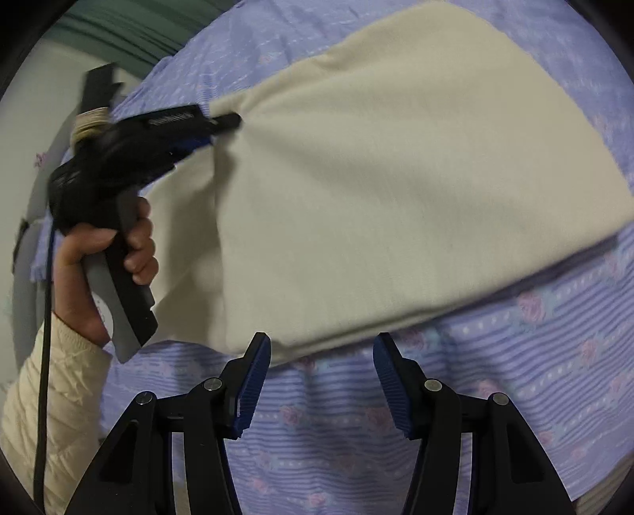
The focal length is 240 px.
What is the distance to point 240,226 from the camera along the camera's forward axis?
180 millimetres

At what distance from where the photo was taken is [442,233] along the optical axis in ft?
0.401

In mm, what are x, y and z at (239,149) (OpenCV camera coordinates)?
(-68, -105, 184)

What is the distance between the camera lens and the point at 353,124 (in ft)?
0.481

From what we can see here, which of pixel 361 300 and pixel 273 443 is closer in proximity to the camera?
pixel 361 300

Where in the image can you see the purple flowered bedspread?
[534, 356]

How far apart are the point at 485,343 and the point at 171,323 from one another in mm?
281

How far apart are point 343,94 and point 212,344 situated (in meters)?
0.234

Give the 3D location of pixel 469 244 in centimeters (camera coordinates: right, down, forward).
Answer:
(8.1, -1.5, 11.4)

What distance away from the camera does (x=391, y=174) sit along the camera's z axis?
13.4 centimetres

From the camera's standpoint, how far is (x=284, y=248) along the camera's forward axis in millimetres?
163

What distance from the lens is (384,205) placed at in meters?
0.138

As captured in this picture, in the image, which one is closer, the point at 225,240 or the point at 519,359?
the point at 519,359

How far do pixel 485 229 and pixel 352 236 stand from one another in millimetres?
79

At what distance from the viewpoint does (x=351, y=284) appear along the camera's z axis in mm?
140

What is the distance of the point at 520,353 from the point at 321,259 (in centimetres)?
13.7

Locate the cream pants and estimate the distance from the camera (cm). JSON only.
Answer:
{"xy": [377, 190], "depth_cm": 13.9}

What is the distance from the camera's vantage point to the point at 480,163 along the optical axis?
112 mm

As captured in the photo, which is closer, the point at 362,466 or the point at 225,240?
the point at 362,466
